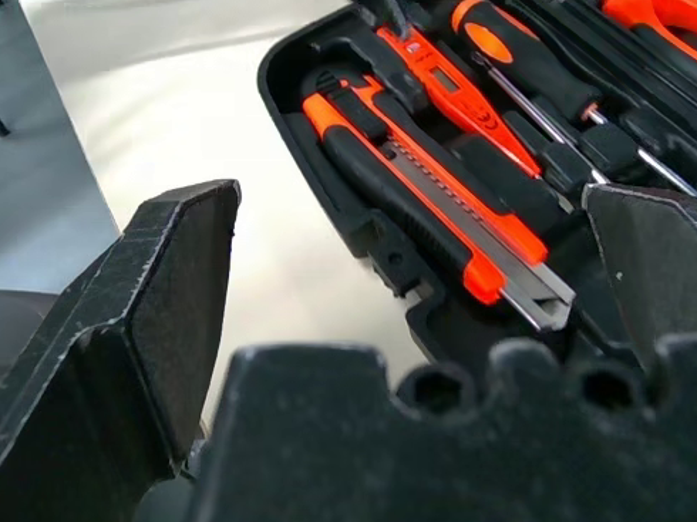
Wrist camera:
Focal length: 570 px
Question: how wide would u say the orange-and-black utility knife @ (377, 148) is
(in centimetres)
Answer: 3.3 centimetres

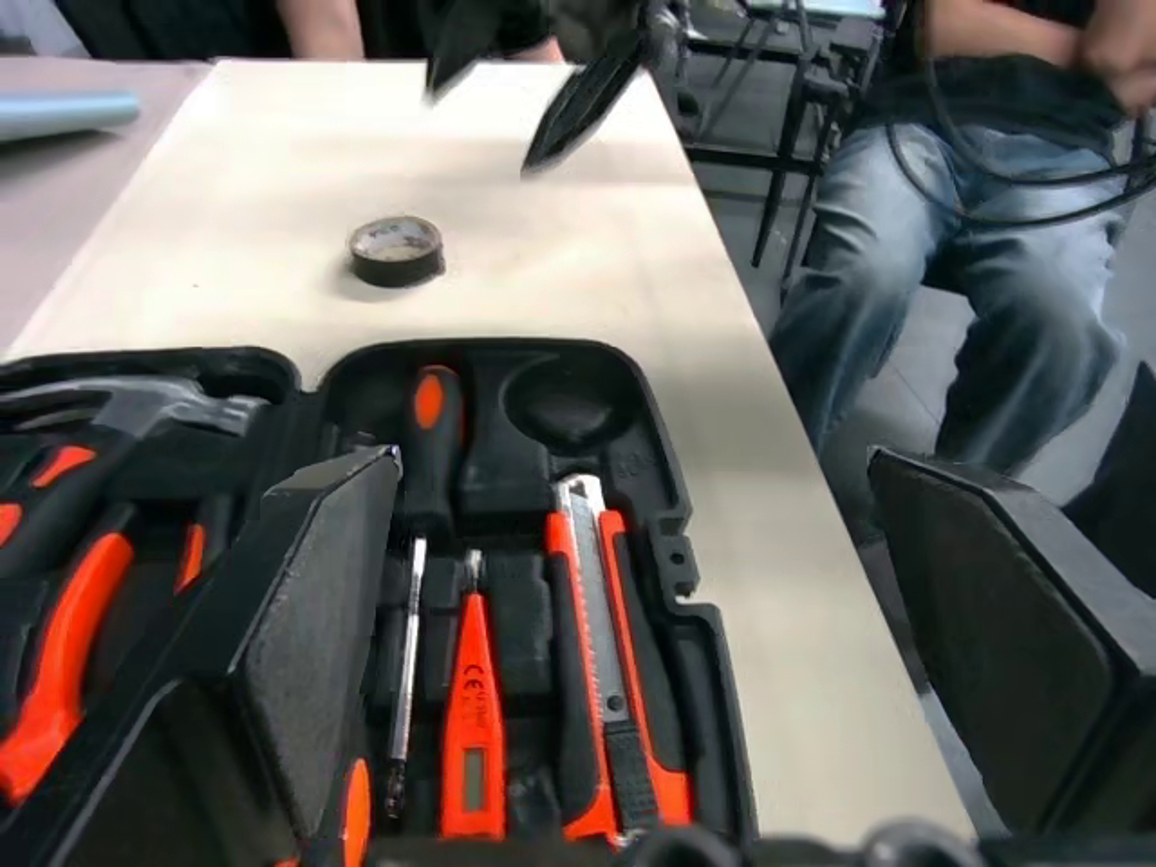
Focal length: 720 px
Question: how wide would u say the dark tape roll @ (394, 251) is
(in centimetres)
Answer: 5.0 centimetres

